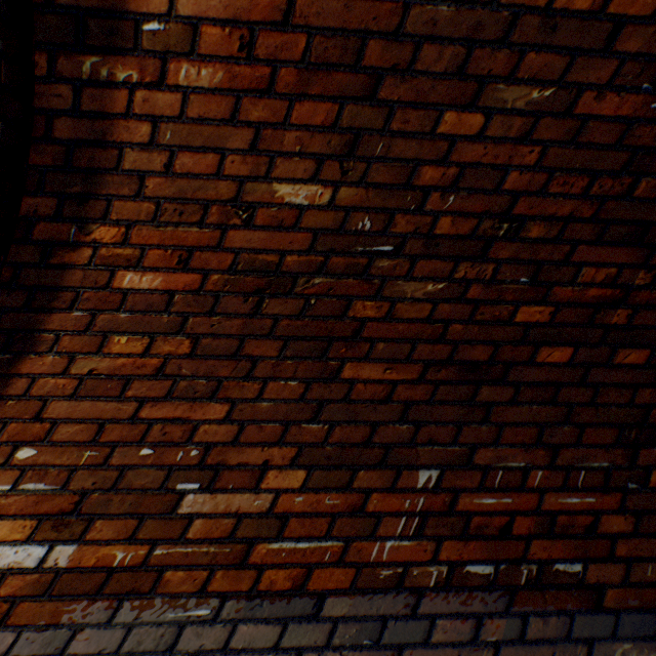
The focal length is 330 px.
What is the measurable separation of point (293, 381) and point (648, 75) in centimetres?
165

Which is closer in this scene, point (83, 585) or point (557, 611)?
point (83, 585)

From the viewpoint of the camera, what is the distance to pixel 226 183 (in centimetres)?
121

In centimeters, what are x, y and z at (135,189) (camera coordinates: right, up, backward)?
(-70, 51, -120)

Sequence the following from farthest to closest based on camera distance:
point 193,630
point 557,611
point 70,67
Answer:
1. point 557,611
2. point 193,630
3. point 70,67

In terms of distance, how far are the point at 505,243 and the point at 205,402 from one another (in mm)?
1354

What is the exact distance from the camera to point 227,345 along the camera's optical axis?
131cm

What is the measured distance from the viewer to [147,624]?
1.12 m

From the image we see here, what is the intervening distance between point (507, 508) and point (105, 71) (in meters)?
2.11

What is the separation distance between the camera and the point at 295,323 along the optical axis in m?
1.32

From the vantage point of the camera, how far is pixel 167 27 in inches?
39.9

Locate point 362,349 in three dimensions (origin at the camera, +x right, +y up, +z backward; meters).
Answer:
(0.14, -0.09, -1.34)

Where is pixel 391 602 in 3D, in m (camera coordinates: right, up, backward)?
(0.23, -0.99, -1.18)

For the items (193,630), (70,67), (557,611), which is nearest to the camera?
(70,67)

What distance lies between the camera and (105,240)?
1237mm

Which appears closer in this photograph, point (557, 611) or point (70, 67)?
point (70, 67)

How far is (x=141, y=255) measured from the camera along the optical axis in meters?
1.26

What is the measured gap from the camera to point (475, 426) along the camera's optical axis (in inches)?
52.9

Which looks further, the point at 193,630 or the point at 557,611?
the point at 557,611

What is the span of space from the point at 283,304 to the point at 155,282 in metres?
0.50

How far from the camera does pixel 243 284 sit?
1.29 metres

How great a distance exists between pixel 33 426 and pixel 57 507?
0.31 m

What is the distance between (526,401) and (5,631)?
2042 millimetres
